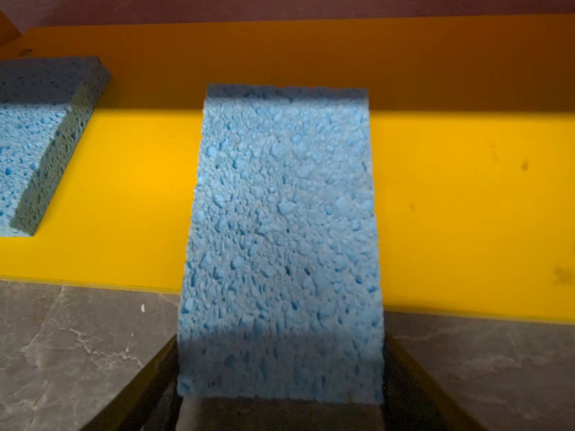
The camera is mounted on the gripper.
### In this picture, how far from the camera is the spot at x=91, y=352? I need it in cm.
10.8 cm

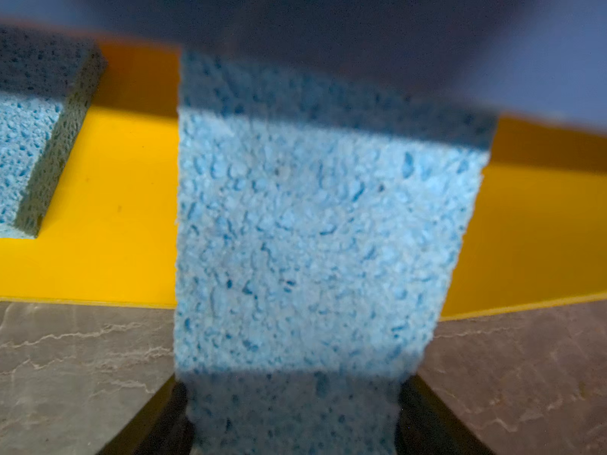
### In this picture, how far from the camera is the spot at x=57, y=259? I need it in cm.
11.3 cm

